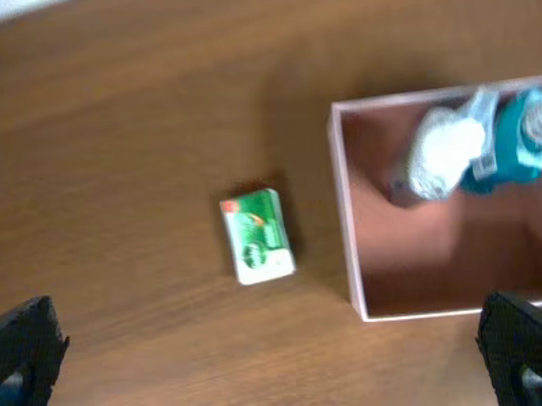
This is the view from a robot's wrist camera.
Is the soap box seen at (251, 211) more than 10 cm in width?
no

real length of the soap box seen at (251, 211) in cm? Just the number.
8.8

Which one is closer up, the teal bottle or the soap box seen at (251, 211)?
teal bottle

Distance between the soap box seen at (251, 211) and the teal bottle seen at (541, 120) please
Measure in cm. Just the number.
27.0

